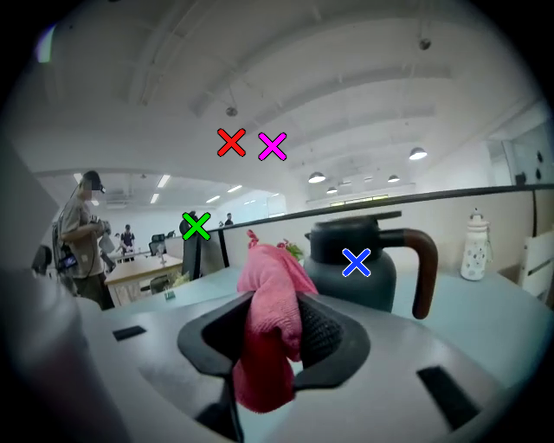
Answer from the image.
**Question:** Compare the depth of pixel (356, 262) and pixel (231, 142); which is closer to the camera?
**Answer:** pixel (356, 262)

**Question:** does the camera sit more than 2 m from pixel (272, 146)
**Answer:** yes

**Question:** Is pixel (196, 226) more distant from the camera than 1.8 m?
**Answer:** no

